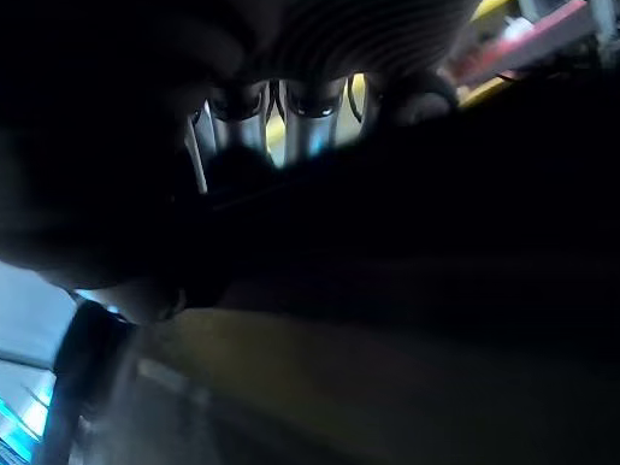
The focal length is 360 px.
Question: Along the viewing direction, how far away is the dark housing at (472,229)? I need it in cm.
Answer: About 8.0cm

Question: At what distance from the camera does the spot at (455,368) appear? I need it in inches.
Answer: About 2.8in

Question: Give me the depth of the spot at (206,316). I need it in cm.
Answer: About 10.0cm

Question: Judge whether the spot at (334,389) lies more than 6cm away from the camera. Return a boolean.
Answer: True

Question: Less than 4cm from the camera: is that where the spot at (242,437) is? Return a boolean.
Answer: False

